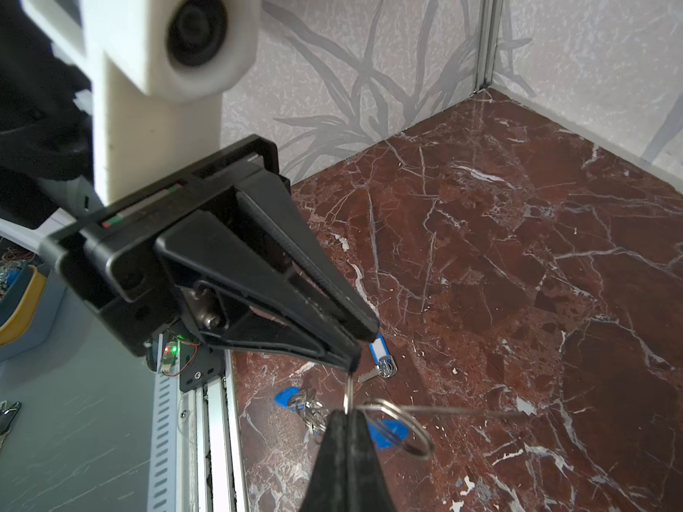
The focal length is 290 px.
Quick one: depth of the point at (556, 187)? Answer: 18.7 in
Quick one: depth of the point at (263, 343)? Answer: 4.9 in
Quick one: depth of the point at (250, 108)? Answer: 23.8 in
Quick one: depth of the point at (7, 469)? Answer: 17.5 in
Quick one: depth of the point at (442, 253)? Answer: 18.1 in
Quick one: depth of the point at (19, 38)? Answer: 4.3 in
